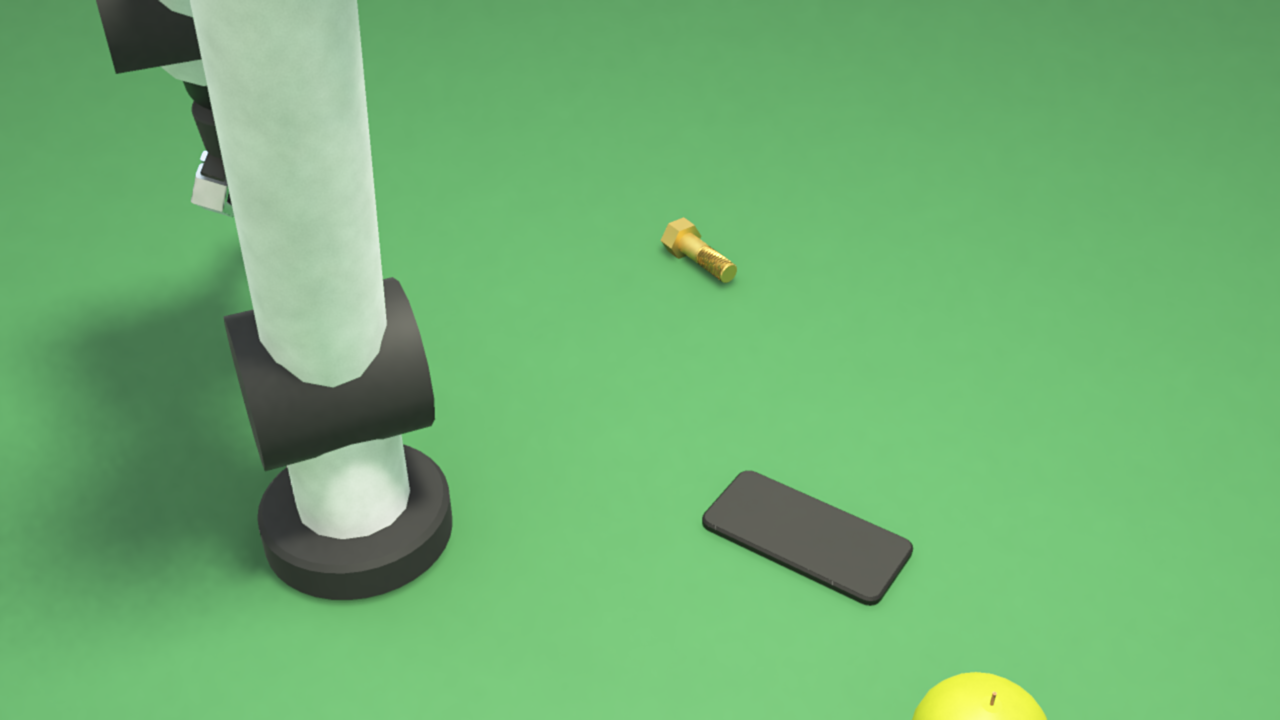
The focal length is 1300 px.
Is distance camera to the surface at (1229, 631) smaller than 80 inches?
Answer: yes
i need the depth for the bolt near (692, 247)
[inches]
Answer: 47.2
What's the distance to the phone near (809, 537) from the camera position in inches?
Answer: 36.7
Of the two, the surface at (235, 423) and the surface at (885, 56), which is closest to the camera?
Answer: surface at (235, 423)
